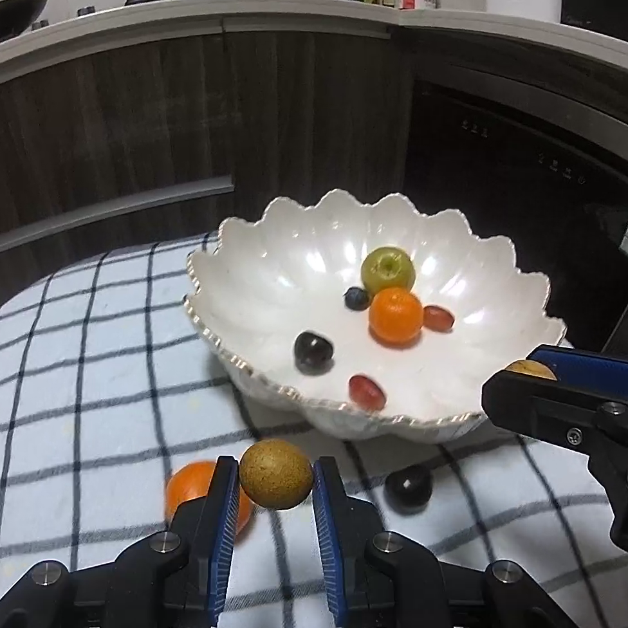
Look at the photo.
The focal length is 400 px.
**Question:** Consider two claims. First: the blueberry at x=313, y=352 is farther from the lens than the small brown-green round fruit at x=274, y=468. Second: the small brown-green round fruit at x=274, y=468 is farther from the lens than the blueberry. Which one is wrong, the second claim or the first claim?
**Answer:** The second claim

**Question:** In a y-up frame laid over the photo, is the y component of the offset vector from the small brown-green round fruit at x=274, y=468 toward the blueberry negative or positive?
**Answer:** Positive

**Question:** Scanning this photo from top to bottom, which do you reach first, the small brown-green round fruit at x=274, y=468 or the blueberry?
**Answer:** The blueberry

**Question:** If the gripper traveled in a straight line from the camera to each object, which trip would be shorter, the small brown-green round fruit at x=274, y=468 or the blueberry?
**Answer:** The small brown-green round fruit

